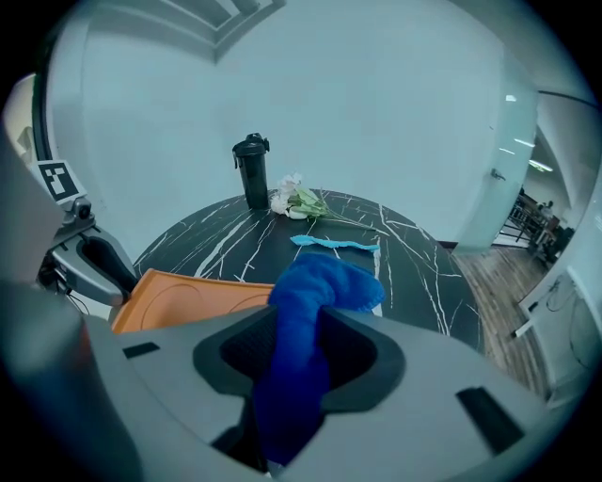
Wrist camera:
How far from the camera would you say the box at pixel (184, 297) is?
12.1 centimetres
Which sits closer to the camera, the spot at pixel (335, 194) or the spot at pixel (252, 162), in this frame?
The spot at pixel (252, 162)
distance camera the spot at pixel (352, 219)
38.0 centimetres
How far back from the lens is the spot at pixel (246, 144)?
32.7 centimetres
From this vantage point, how far off is the spot at pixel (262, 288)?
13.4 centimetres
I want to know how far the box at pixel (184, 297) is from the spot at pixel (352, 219).
38.9 centimetres
What's the as-the-crow-flies distance from the spot at pixel (262, 288) to the spot at pixel (192, 318)?
7.7 centimetres
